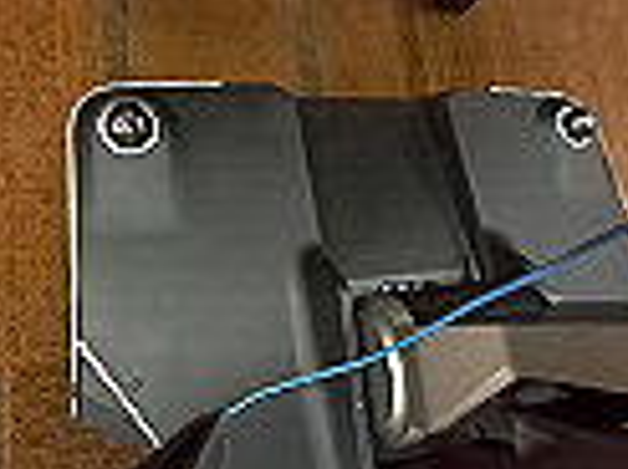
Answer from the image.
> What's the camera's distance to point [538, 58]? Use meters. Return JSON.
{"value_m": 1.025}
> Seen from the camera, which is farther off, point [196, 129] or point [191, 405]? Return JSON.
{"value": "point [196, 129]"}
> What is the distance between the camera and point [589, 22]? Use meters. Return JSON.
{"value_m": 1.095}
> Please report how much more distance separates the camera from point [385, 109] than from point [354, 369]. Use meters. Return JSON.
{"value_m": 0.179}
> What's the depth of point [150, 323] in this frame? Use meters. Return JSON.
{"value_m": 0.393}
